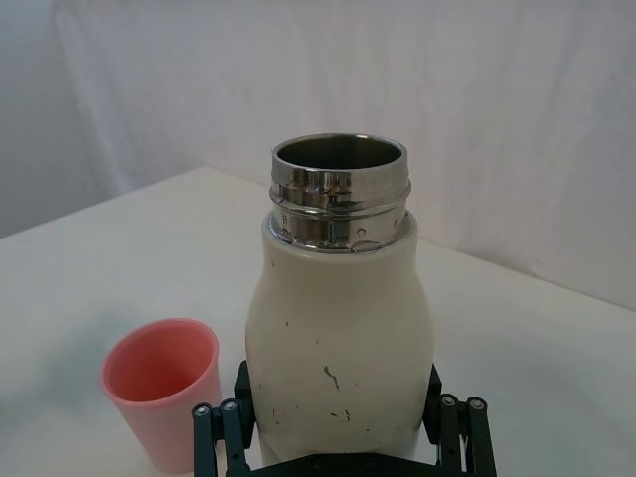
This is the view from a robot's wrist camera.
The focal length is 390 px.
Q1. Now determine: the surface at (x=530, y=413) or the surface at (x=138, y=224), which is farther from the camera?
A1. surface at (x=138, y=224)

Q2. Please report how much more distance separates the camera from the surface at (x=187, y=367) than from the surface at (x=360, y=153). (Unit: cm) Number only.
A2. 13.2

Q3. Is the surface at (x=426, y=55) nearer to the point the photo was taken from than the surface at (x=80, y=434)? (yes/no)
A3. no

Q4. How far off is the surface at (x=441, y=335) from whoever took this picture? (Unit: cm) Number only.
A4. 35.6

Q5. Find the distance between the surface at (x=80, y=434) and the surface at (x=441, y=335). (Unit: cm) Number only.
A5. 29.8

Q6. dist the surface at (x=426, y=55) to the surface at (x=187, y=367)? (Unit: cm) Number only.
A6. 35.4

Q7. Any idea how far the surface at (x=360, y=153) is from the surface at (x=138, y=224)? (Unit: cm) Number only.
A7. 49.2

